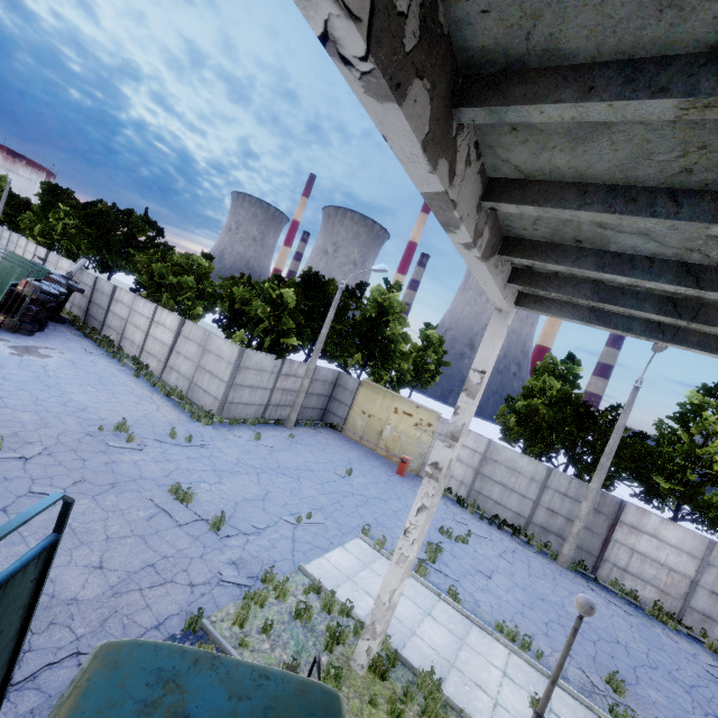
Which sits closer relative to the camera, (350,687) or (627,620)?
(350,687)

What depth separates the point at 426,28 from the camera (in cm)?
240

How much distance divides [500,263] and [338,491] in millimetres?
12008

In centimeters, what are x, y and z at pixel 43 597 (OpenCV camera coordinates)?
(-542, 409, 616)

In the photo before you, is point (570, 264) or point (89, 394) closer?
point (570, 264)

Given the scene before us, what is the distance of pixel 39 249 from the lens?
33375 millimetres

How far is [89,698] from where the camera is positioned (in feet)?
6.40

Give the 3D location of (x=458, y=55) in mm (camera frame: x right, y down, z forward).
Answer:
(774, -2364, 2797)

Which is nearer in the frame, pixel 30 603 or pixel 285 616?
pixel 30 603

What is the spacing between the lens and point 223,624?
22.8ft

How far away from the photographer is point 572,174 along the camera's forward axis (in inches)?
137

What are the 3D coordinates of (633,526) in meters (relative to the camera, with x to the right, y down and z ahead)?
(11.94, 7.30, 15.62)

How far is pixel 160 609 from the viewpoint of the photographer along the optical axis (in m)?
6.75

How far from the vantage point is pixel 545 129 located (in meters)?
3.12

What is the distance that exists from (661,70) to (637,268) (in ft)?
8.41

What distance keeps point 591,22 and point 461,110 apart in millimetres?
922

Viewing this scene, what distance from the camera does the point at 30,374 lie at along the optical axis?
48.3ft

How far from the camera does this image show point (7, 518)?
7441mm

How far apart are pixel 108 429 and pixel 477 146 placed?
14.3 meters

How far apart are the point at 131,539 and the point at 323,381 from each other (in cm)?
1592

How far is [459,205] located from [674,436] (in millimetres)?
22782

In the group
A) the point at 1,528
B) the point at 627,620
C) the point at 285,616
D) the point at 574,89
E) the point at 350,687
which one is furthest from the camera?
the point at 627,620

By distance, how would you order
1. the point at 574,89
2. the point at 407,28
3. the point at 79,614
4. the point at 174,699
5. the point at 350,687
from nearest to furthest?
1. the point at 174,699
2. the point at 407,28
3. the point at 574,89
4. the point at 79,614
5. the point at 350,687
